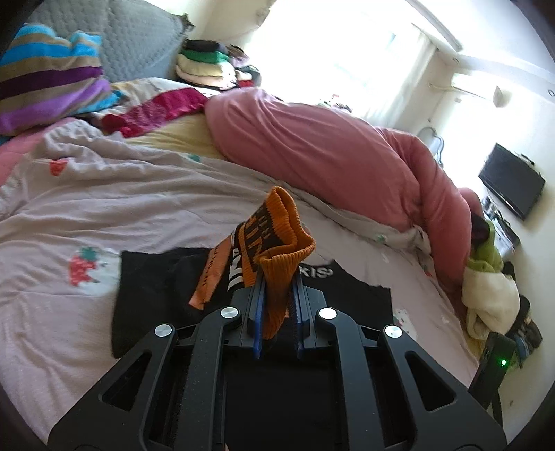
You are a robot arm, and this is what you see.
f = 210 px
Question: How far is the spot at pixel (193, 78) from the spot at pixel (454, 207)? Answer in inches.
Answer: 73.5

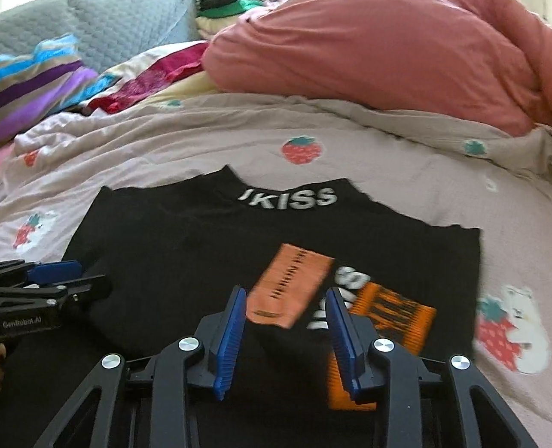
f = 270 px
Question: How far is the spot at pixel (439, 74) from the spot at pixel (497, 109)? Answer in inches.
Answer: 4.7

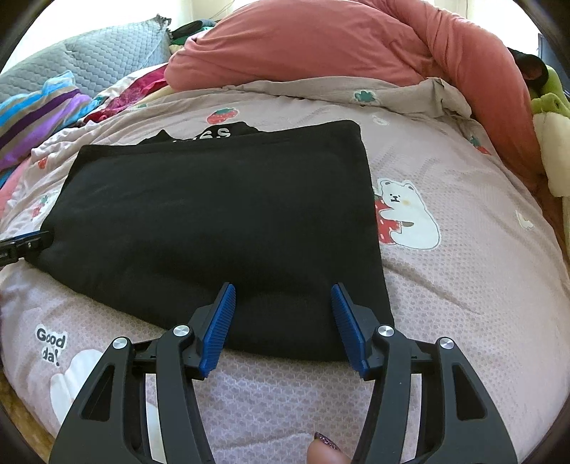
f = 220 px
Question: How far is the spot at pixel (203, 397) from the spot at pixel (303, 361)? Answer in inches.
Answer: 2.3

